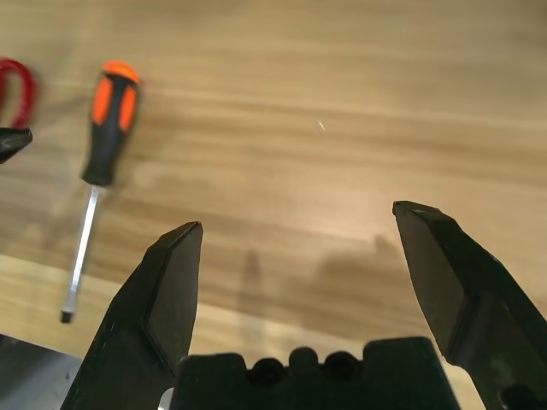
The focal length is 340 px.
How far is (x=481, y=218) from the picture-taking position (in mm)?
194

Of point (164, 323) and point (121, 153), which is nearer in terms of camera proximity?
point (164, 323)

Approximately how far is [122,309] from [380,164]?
0.17 metres

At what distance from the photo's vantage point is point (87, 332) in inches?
8.36

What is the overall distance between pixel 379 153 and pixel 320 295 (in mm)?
95

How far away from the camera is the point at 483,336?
7.6cm

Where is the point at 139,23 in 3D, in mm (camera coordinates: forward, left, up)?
(262, 103, 144)

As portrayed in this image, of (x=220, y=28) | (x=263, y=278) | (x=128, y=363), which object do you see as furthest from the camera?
(x=220, y=28)

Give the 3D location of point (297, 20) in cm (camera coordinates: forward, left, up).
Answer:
(24.0, -2.0, 13.3)

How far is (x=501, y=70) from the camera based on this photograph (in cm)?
21.1

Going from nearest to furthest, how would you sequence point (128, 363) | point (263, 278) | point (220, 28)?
point (128, 363), point (263, 278), point (220, 28)

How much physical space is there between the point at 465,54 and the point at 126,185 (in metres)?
0.24

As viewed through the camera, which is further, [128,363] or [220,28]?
[220,28]

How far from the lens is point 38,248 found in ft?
0.76

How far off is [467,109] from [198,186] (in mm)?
178

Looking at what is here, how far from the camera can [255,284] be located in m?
0.20

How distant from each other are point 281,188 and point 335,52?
0.10 m

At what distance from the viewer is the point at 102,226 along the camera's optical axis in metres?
0.23

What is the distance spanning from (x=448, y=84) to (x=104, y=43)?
25.6 centimetres

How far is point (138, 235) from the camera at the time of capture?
22.2 centimetres

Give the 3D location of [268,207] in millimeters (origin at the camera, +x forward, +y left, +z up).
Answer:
(213, 1, -1)

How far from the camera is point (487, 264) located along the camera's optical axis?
8.1 centimetres

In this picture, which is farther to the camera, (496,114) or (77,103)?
(77,103)
